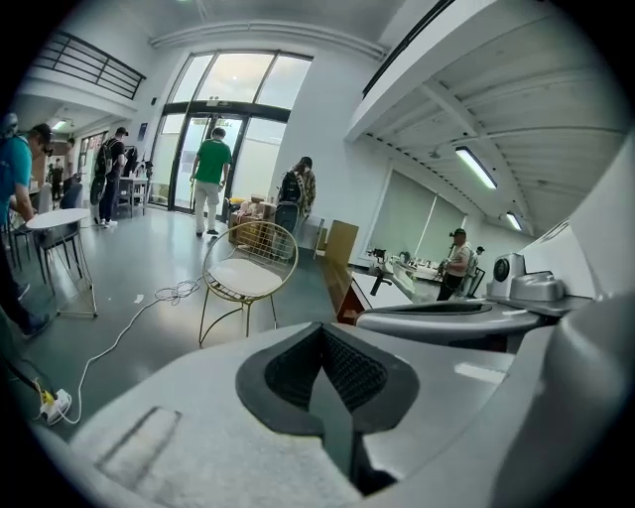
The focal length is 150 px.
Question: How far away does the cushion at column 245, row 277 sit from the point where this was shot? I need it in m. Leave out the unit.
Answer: 0.72

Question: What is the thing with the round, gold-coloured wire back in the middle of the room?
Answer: It is a wire-framed chair with a pale seat cushion.

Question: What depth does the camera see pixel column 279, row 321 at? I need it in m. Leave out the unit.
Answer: 1.09

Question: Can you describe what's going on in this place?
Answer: Several people are standing around a bright, high-ceilinged room with white walls, a shiny grey floor and tall windows around a glass door. There are tables, chairs and some boxes about, and a white cable runs across the floor. Pale, smooth equipment with a dark, V-shaped gripper fills the foreground.

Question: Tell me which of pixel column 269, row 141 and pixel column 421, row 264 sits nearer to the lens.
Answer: pixel column 269, row 141

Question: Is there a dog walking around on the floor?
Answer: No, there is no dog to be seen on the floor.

